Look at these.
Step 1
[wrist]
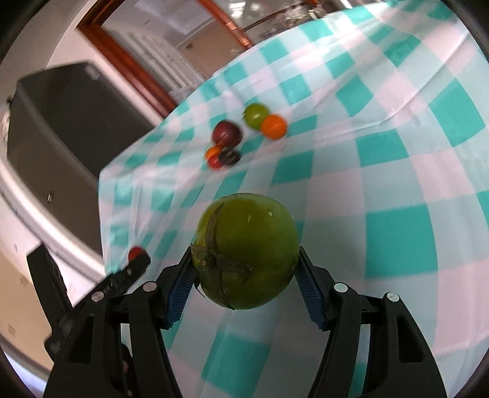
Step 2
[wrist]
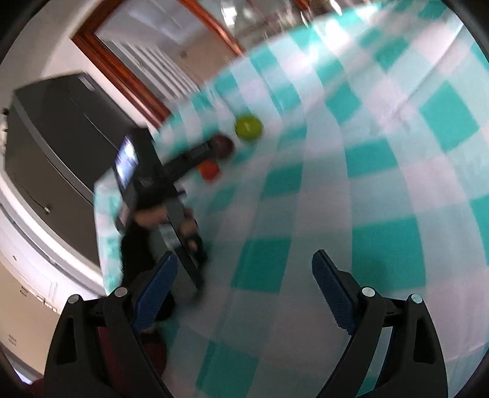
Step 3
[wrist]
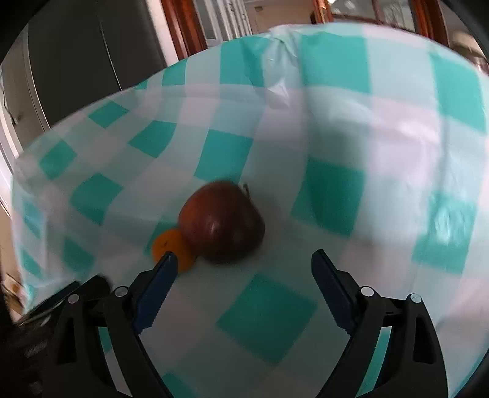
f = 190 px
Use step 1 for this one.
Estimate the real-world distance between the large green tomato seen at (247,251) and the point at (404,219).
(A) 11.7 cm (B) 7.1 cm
(A)
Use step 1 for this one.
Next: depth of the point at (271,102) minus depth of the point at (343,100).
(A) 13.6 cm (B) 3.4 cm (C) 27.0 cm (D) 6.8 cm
(A)
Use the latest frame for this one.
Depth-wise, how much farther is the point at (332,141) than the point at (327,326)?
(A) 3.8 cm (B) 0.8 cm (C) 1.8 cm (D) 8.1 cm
(A)
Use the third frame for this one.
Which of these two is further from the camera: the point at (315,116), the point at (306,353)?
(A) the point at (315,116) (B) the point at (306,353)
(A)
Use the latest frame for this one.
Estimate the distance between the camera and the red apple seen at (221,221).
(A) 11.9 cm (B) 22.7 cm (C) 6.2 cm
(A)
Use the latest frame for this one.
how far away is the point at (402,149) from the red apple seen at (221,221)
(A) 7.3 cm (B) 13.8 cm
(B)
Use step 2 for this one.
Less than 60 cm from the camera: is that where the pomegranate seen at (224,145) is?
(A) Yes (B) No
(A)
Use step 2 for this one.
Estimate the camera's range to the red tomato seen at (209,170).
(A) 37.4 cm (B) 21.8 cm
(A)
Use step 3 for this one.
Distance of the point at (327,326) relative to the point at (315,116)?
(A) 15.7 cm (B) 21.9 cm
(A)
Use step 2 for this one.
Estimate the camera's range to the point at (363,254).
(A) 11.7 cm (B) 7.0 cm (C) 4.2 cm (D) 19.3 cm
(A)
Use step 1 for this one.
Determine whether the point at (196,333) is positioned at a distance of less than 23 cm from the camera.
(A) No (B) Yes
(B)
